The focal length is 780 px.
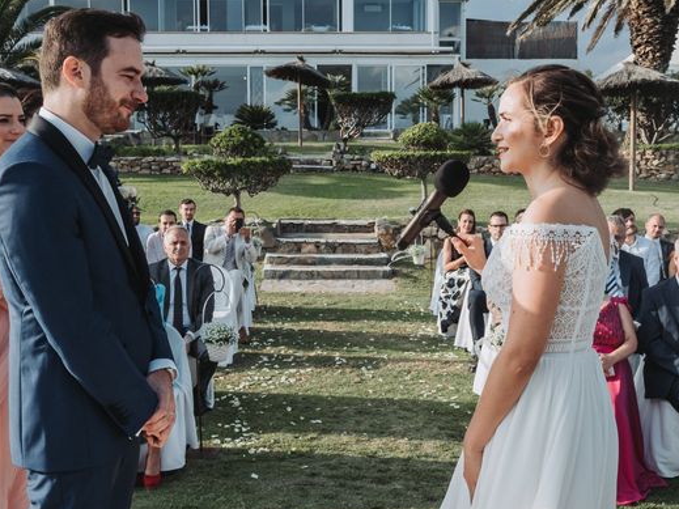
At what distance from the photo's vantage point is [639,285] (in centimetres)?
830

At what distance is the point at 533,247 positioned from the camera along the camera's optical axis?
7.74 ft

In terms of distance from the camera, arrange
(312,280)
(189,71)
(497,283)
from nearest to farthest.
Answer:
1. (497,283)
2. (312,280)
3. (189,71)

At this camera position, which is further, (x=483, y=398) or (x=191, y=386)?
(x=191, y=386)

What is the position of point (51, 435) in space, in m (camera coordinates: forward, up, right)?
(2.19, -0.51, -0.81)

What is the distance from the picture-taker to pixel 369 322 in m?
11.4

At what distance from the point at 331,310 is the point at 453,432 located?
5856 mm

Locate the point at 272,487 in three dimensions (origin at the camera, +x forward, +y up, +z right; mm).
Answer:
(5278, -1573, -451)

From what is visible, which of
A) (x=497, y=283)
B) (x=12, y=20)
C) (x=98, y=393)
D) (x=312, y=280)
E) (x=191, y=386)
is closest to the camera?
(x=98, y=393)

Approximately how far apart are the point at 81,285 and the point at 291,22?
35.4 meters

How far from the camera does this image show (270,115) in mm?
30211

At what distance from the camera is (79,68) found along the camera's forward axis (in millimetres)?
2321

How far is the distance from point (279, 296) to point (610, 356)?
27.9 feet

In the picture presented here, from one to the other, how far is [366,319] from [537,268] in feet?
30.4

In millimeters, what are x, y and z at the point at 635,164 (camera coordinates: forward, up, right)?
(23373, 2685, 8789)

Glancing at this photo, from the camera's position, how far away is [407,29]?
35.7m

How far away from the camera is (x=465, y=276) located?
10200 millimetres

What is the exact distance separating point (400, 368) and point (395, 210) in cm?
1027

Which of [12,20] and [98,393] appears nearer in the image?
[98,393]

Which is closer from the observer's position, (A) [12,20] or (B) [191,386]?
(B) [191,386]

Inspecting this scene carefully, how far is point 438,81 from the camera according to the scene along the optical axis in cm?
2548

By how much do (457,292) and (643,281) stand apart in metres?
2.58

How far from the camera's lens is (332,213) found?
1862 cm
